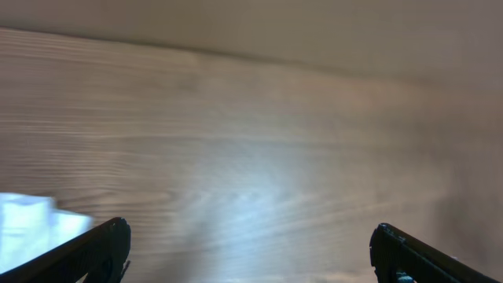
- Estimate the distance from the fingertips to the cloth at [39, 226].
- ~29.4 cm
